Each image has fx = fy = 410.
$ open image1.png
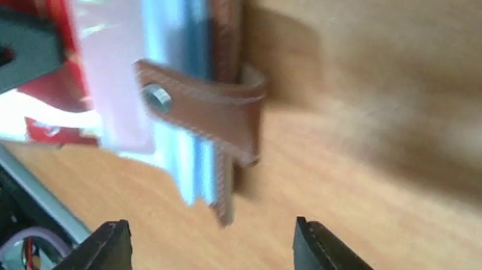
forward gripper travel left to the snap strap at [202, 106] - 2.0 cm
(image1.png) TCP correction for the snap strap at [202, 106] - left: 0.3 cm / up: 2.5 cm
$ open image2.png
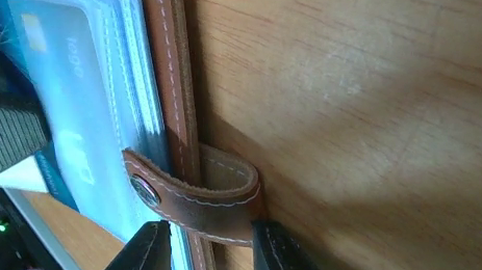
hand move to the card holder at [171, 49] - left: 0.8 cm / up: 4.5 cm / forward: 0.8 cm
